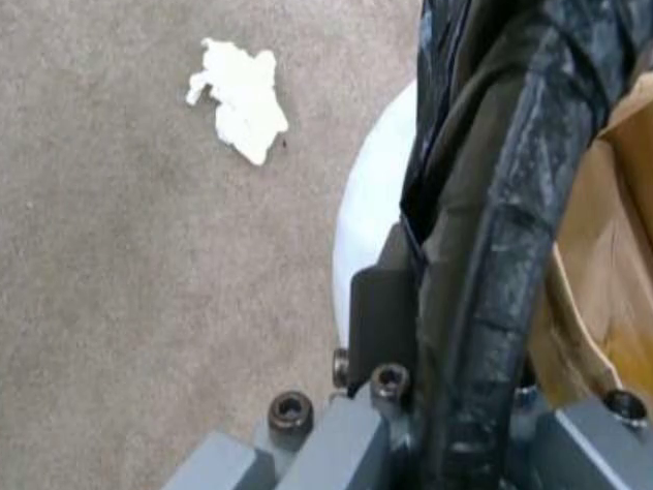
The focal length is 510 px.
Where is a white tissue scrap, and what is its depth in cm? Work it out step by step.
Position in the image: (251, 121)
Edges: (188, 92), (282, 111)
Apparent size = √((282 − 188)² + (111 − 92)²) = 96 px
True size ≈ 9.7 cm
Distance = focal length × true size ÷ apparent size = 510 × 9.7 ÷ 96 = 51.5 cm
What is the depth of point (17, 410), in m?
0.396
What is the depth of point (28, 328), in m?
0.412
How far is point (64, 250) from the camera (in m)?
0.437
